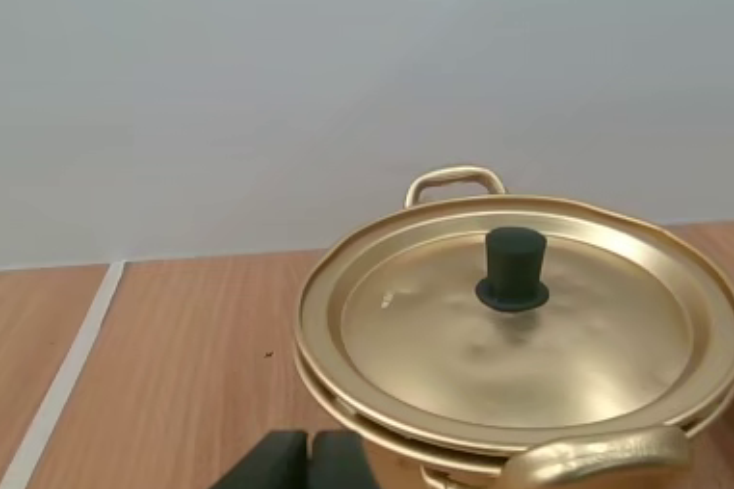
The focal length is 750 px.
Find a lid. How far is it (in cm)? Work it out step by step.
Position in the image: (501, 322)
Opposite edges: (322, 262), (719, 394)
Span in pixels = √((719 − 322)² + (394 − 262)²) = 418 px
True span ≈ 16.3 cm
Distance from the camera = focal length × true span ÷ span in pixels = 750 × 16.3 ÷ 418 = 29.2 cm
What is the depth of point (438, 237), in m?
0.340
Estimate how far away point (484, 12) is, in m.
0.425
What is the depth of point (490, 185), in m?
0.371
